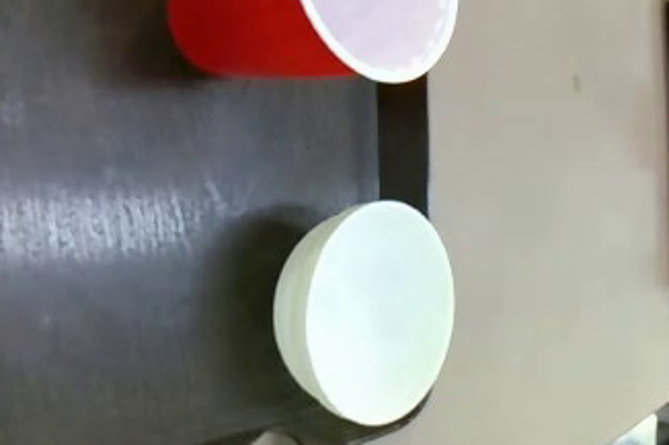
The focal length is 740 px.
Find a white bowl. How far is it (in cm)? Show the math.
Position in the image: (366, 312)
Endpoints: (364, 204), (364, 425)
Size in the image = 425 - 204 = 221 px
Real size ≈ 11.2 cm
Distance = focal length × real size / size in the image = 740 × 11.2 / 221 = 37.5 cm
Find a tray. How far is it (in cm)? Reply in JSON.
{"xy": [87, 230], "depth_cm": 31.6}
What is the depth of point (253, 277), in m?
0.403
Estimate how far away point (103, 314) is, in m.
0.325
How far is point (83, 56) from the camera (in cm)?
30.6
